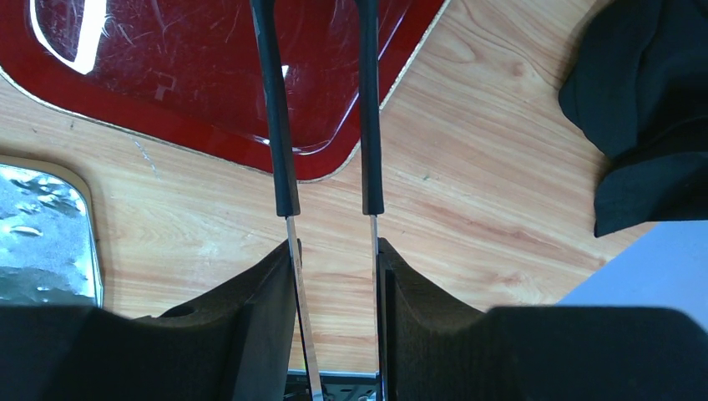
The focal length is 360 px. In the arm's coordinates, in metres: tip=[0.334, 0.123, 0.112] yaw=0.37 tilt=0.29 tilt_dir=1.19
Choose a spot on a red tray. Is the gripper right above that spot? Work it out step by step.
Red tray: pixel (144, 64)
Where the gripper would land: (312, 142)
Error right in the picture ≈ -0.078 m
Error up in the picture ≈ 0.053 m
Picture right, in the arm's axes = (cos(yaw), sin(yaw)) = (cos(0.37), sin(0.37)) = (0.932, 0.362)
Picture up, in the arm's axes = (-sin(yaw), cos(yaw)) = (-0.362, 0.932)
Move = error right × picture right + error up × picture up = -0.078 × (0.932, 0.362) + 0.053 × (-0.362, 0.932) = (-0.092, 0.021) m
Target = tip + move = (0.334, 0.123) + (-0.092, 0.021) = (0.242, 0.144) m
Length of the move = √((-0.092)² + 0.021²) = 0.094 m
Lined up (within 0.02 m)? 0.094 ≥ 0.02, so no
